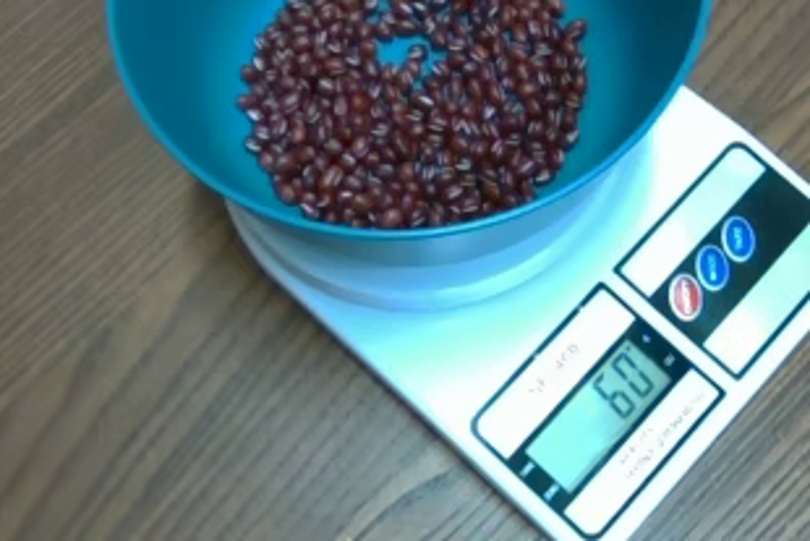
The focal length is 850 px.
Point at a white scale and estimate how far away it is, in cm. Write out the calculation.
Position in the image: (581, 346)
Endpoints: (404, 398), (689, 91)
Span in the image = √((689 - 404)² + (398 - 91)²) = 419 px
Real span ≈ 15.0 cm
Distance = focal length · real span / span in the image = 850 · 15.0 / 419 = 30.4 cm
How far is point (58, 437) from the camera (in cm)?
30.3
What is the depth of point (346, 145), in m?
0.276
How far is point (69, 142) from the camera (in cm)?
33.9
